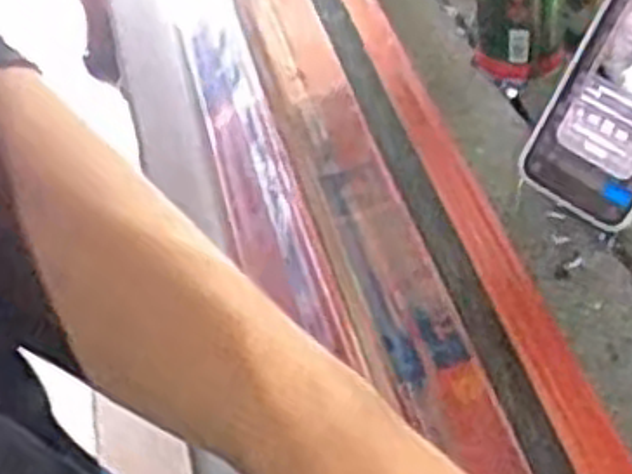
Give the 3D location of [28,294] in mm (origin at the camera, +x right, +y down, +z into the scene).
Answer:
(-99, 19, 384)

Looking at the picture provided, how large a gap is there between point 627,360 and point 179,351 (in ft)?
0.950

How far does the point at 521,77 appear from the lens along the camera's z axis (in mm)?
740

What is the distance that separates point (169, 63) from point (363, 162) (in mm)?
200

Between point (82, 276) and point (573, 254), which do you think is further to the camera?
point (573, 254)

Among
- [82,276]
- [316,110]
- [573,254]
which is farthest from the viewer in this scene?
[316,110]

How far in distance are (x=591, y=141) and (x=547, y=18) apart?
11.9 cm

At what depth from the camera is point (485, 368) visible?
0.532 metres

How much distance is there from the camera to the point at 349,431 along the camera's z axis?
318 mm

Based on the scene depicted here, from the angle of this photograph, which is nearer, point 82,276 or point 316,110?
point 82,276

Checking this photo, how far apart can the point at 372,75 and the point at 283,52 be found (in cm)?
6.9

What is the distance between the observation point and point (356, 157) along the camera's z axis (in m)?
0.679

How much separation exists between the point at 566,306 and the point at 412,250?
93 mm

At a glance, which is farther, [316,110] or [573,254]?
[316,110]

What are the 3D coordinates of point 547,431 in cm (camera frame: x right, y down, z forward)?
(10.9, 9.1, 49.5)

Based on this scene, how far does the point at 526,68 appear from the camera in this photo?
2.402 feet

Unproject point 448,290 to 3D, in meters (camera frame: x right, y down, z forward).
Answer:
(0.072, 0.029, 0.575)

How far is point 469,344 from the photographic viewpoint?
0.543 m

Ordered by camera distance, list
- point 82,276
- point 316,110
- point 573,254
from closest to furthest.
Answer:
point 82,276, point 573,254, point 316,110

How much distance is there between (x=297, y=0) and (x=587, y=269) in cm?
35.5

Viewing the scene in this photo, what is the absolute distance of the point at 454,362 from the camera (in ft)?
1.780

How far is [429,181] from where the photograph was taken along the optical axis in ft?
2.107

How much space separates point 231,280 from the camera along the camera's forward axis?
0.358 m
